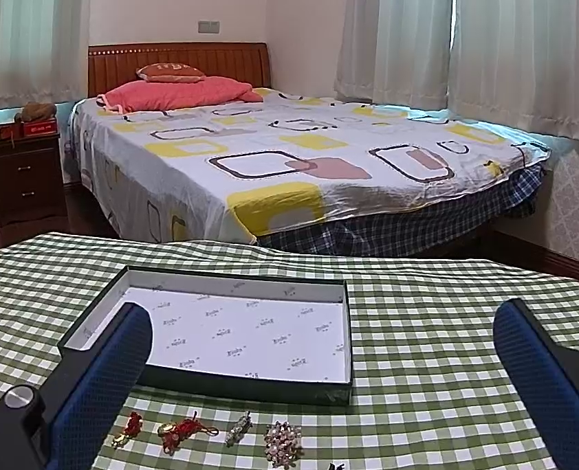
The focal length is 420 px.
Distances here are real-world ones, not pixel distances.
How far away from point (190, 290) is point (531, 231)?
65.79 inches

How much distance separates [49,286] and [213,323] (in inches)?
11.78

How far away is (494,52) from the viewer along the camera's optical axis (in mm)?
1569

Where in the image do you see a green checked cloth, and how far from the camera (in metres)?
(443, 338), 0.516 metres

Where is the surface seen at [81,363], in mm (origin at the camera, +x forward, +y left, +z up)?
(86, 48, -30)

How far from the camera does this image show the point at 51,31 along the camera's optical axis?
2.060 m

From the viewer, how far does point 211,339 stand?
1.698 ft

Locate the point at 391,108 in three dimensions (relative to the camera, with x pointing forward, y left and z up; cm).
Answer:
(221.1, -56.3, 69.8)

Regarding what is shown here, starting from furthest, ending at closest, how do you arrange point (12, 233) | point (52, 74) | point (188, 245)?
1. point (52, 74)
2. point (12, 233)
3. point (188, 245)

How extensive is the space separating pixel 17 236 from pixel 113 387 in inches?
90.64

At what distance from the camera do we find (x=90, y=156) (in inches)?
73.10

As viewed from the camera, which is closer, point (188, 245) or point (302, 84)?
point (188, 245)

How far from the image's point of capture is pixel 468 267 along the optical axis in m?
0.719

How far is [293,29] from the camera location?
2.793 metres

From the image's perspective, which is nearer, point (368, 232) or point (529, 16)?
point (368, 232)

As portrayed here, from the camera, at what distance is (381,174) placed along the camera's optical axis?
1092 millimetres

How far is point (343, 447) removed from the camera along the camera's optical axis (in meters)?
0.363

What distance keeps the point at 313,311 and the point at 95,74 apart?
2.427 m
